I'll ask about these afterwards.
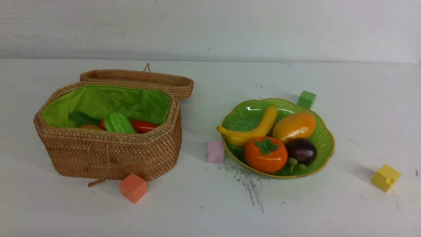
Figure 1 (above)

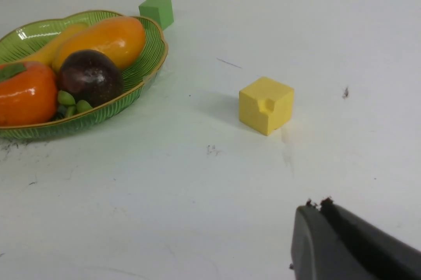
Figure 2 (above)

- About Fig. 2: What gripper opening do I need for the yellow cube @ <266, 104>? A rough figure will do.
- Approximately 5 cm.
